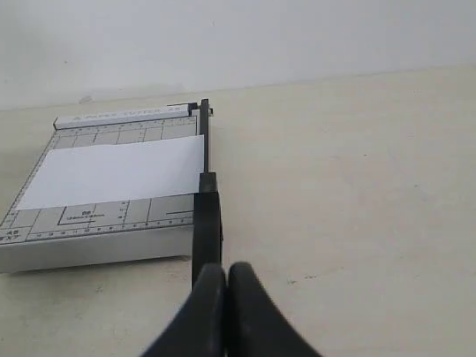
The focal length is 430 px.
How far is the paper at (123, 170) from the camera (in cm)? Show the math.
Actual size ≈ 17.2 cm
Edge pixels: (32, 180), (202, 163)
Size in the image = √((202 − 32)² + (180 − 163)²) = 171 px
Distance = focal length × actual size / size in the image = 430 × 17.2 / 171 = 43.3 cm
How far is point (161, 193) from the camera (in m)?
0.403
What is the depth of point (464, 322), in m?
0.304
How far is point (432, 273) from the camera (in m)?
0.342
